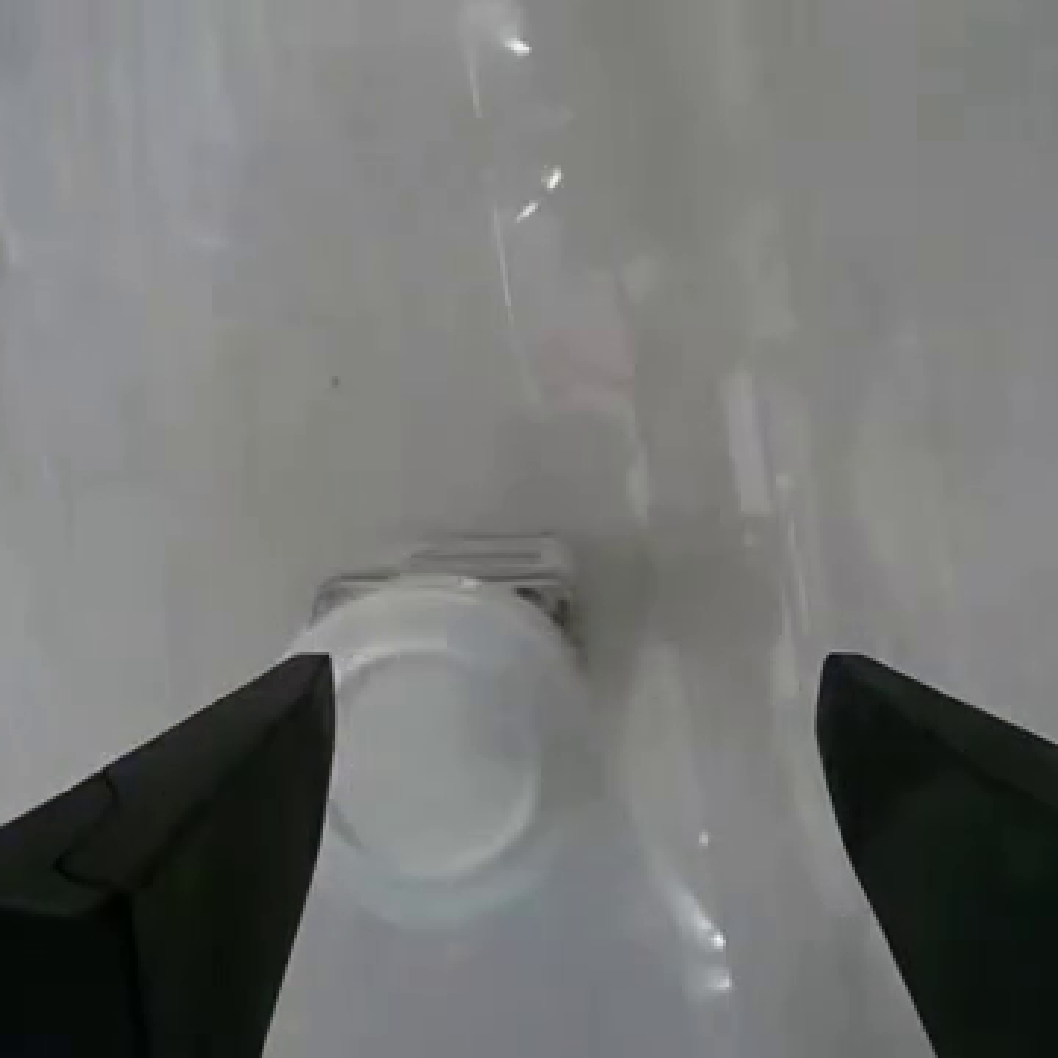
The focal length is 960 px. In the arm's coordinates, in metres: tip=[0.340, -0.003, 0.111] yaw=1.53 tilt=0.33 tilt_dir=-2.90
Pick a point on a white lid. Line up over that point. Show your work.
White lid: pixel (439, 739)
Going straight down, the gripper lands at: (592, 601)
Offset right in the picture ≈ -0.021 m
Offset up in the picture ≈ -0.010 m
Picture right, in the arm's axes = (cos(yaw), sin(yaw)) = (cos(1.53), sin(1.53)) = (0.041, 0.999)
Picture up, in the arm's axes = (-sin(yaw), cos(yaw)) = (-0.999, 0.041)
Move = offset right × picture right + offset up × picture up = -0.021 × (0.041, 0.999) + (-0.010) × (-0.999, 0.041) = (0.009, -0.021) m
Goal = tip + move = (0.340, -0.003) + (0.009, -0.021) = (0.349, -0.024) m
Distance to move = √(0.009² + (-0.021)²) = 0.023 m
Lined up to begin with (within 0.02 m)? 0.023 ≥ 0.02, so no
